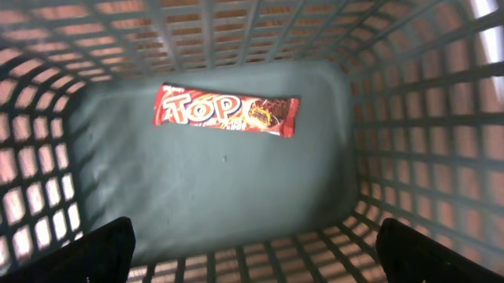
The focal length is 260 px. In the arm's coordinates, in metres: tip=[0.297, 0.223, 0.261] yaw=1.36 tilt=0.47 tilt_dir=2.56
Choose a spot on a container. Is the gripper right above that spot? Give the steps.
Container: pixel (254, 207)
Going straight down, the gripper lands at: (219, 163)
Error right in the image ~ 0.045 m
Error up in the image ~ -0.058 m
Image right, in the arm's axes = (cos(yaw), sin(yaw)) = (cos(1.36), sin(1.36)) = (0.209, 0.978)
Image up, in the arm's axes = (-sin(yaw), cos(yaw)) = (-0.978, 0.209)
Move = error right * image right + error up * image up = 0.045 * (0.209, 0.978) + (-0.058) * (-0.978, 0.209) = (0.066, 0.032) m
New position = tip + move = (0.297, 0.223) + (0.066, 0.032) = (0.363, 0.255) m
Length of the move = sqrt(0.066**2 + 0.032**2) = 0.073 m
Lined up (within 0.02 m)? 0.073 >= 0.02, so no
